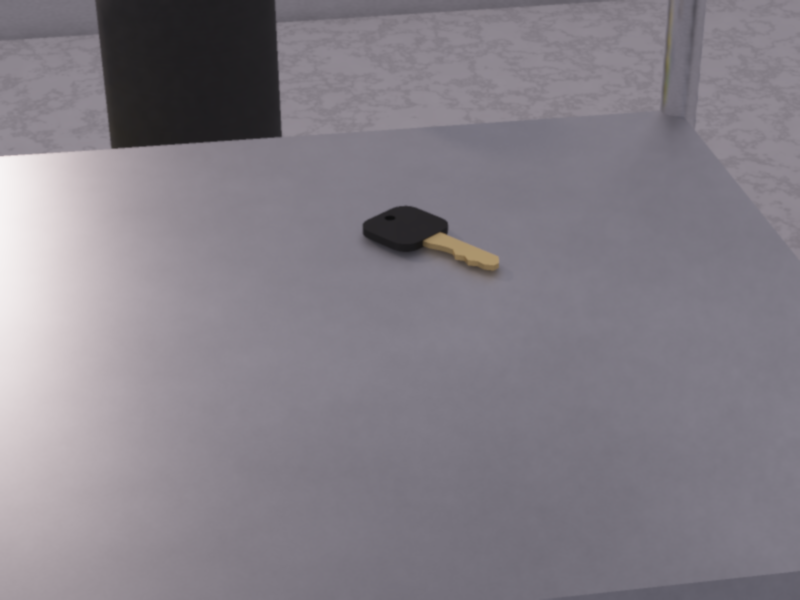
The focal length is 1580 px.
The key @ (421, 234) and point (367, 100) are 281.3 centimetres apart.
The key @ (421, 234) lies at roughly 54.8 centimetres from the camera.
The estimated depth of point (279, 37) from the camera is 367.3 centimetres.
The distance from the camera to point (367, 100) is 333.2 centimetres.
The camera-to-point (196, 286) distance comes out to 52.3 centimetres.
